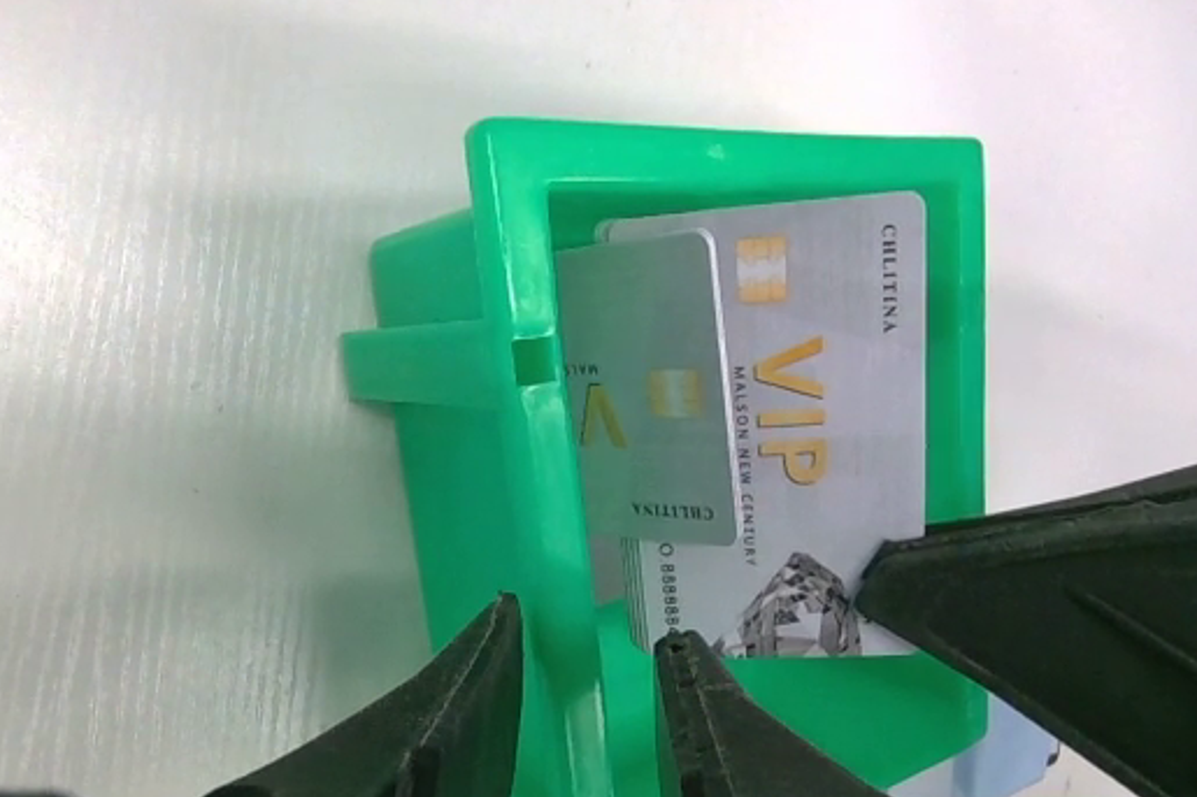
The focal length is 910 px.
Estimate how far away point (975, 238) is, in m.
0.193
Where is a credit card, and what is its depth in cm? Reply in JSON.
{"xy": [640, 303], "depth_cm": 16.0}
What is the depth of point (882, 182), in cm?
18.0
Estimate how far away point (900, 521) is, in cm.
17.0
